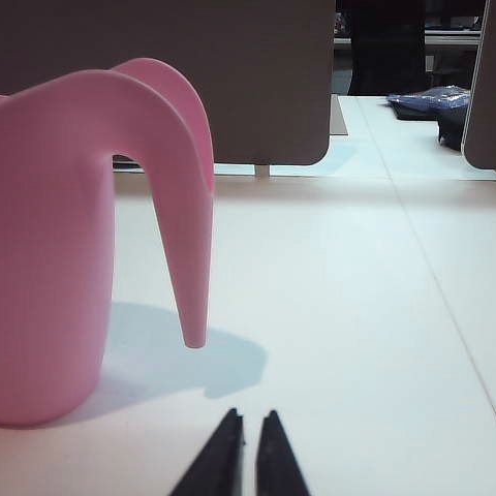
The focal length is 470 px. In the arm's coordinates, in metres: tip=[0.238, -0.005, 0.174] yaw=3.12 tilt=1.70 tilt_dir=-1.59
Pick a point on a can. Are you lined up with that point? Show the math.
Can: at (34, 259)
Going straight down, the gripper lands: below the picture
Error right in the picture ≈ -0.129 m
Error up in the picture ≈ 0.146 m
Picture right, in the arm's axes = (cos(yaw), sin(yaw)) = (cos(3.12), sin(3.12)) = (-1.000, 0.022)
Picture up, in the arm's axes = (-sin(yaw), cos(yaw)) = (-0.022, -1.000)
Move = error right * picture right + error up * picture up = -0.129 * (-1.000, 0.022) + 0.146 * (-0.022, -1.000) = (0.126, -0.149) m
New position = tip + move = (0.238, -0.005) + (0.126, -0.149) = (0.364, -0.154) m
Distance to move = sqrt(0.126^2 + (-0.149)^2) = 0.195 m
Lined up (within 0.02 m)? 0.195 >= 0.02, so no
